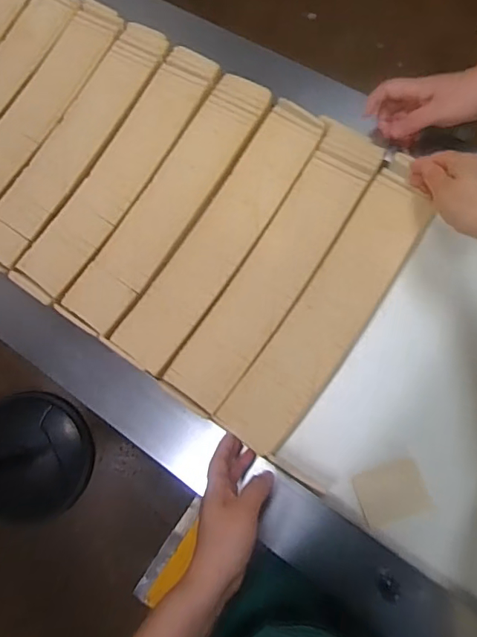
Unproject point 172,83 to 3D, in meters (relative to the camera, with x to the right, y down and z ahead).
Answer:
(-0.090, -0.318, 0.652)

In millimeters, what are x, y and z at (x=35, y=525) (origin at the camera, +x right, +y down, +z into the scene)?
(-608, 620, 1441)

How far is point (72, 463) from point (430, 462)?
4.040ft

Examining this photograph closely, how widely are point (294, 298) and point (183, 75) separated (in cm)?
34.8

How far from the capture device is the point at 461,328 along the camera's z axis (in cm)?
57.8

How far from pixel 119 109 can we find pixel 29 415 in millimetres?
1109

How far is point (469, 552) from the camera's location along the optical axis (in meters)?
0.529

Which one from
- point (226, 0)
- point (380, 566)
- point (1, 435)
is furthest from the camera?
point (226, 0)

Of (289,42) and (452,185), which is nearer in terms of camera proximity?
(452,185)

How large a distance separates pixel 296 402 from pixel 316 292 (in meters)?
0.128

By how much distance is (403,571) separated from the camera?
529mm

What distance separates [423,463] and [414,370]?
108mm

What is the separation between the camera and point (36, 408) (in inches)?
58.26

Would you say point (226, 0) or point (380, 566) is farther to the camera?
point (226, 0)

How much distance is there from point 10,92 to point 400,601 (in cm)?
82.7

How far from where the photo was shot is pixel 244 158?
0.612 m

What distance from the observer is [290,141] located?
60.8 centimetres

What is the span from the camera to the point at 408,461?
56.0cm

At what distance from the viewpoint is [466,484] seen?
0.545 meters

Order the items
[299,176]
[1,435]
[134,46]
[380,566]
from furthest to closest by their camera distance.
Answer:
[1,435], [134,46], [299,176], [380,566]

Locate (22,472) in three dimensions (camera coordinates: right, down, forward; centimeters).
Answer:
(-64.8, 46.3, 144.5)

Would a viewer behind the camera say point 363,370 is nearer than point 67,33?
Yes

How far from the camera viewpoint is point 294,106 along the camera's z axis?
62.3 centimetres
